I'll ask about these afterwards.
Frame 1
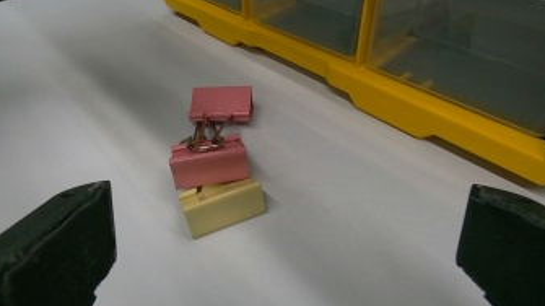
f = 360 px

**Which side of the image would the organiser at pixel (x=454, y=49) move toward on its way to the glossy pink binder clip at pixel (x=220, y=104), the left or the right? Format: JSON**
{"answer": "left"}

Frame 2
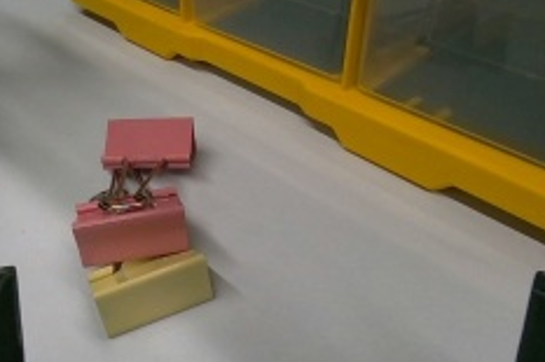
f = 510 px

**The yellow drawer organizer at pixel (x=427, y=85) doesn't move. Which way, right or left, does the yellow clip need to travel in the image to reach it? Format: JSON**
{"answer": "right"}

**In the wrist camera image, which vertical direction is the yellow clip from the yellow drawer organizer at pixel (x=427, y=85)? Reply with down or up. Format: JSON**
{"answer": "down"}

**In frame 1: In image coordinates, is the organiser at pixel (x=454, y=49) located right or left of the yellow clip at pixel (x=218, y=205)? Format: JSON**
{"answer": "right"}

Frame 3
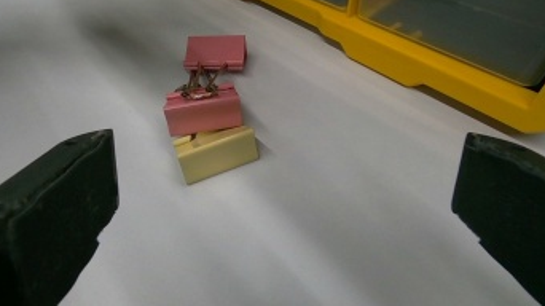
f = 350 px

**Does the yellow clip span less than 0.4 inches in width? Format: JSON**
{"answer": false}

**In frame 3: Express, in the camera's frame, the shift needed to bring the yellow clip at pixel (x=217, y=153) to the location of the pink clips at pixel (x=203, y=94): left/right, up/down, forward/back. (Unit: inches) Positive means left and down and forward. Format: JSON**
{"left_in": 0.4, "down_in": -1.2, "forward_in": 0.6}

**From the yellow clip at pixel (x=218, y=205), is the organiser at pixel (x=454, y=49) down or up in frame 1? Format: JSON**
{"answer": "up"}

